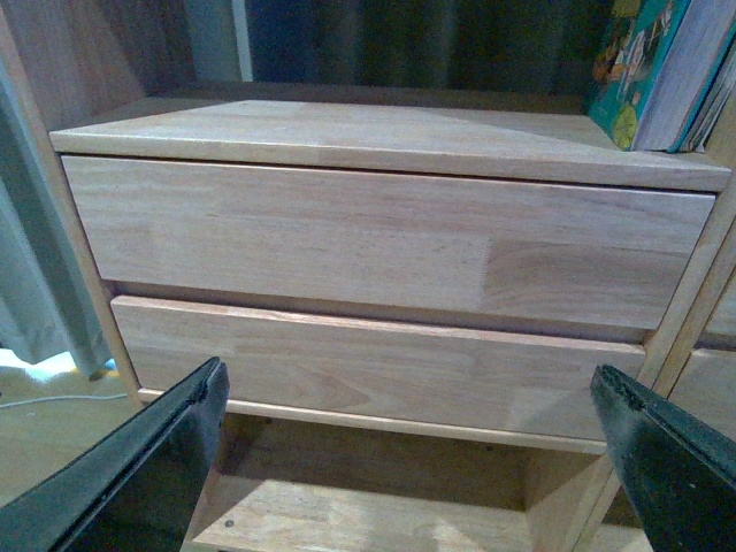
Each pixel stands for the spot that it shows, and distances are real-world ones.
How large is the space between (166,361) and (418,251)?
32.1cm

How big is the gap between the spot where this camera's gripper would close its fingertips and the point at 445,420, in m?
0.439

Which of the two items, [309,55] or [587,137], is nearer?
[587,137]

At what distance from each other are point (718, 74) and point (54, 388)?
4.418ft

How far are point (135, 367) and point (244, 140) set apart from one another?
316 mm

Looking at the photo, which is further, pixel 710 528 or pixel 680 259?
pixel 680 259

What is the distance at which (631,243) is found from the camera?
0.376 m

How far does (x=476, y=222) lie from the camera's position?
0.383m

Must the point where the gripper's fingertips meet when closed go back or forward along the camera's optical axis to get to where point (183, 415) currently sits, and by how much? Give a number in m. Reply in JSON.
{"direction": "back", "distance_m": 0.022}

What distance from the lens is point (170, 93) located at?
56.0cm

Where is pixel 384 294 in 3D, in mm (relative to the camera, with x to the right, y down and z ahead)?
(16, 12, 434)

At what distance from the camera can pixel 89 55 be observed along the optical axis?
0.448 metres

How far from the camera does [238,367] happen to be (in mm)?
511

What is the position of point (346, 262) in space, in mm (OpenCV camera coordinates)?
(-19, -17, 420)

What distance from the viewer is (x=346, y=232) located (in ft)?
1.325

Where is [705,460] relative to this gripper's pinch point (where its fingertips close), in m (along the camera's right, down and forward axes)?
(0.045, 0.007, -0.030)

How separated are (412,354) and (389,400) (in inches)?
2.89

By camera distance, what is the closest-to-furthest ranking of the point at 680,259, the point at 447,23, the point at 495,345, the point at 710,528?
the point at 710,528 < the point at 680,259 < the point at 495,345 < the point at 447,23

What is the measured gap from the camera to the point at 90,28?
0.448m

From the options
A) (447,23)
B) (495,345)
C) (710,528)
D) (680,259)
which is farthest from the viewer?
(447,23)

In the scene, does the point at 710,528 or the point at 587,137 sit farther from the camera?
the point at 587,137

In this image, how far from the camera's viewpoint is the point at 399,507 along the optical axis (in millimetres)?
788

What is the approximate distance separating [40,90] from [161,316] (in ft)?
0.761

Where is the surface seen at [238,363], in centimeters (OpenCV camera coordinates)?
(-14.2, 9.1, 50.8)

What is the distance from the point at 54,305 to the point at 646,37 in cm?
114.4

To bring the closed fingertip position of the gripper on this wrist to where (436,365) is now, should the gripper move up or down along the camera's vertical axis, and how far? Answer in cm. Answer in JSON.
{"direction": "down", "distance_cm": 6.4}

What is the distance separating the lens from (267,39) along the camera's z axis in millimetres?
726
